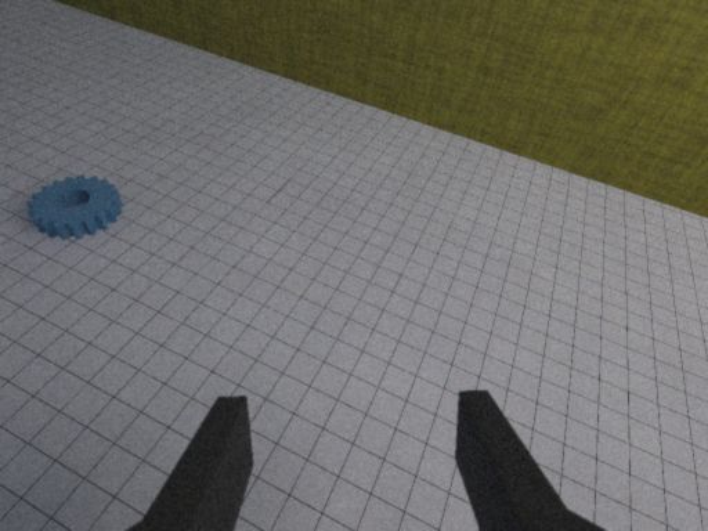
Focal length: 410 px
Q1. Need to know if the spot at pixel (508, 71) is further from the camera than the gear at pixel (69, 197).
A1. Yes.

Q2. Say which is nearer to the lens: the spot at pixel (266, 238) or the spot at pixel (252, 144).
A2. Comparing the spot at pixel (266, 238) and the spot at pixel (252, 144), the smaller distance from the camera belongs to the spot at pixel (266, 238).

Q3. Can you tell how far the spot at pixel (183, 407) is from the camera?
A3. Seen from the camera, the spot at pixel (183, 407) lies at a depth of 0.165 metres.

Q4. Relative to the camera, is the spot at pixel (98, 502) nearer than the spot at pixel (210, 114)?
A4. Yes.

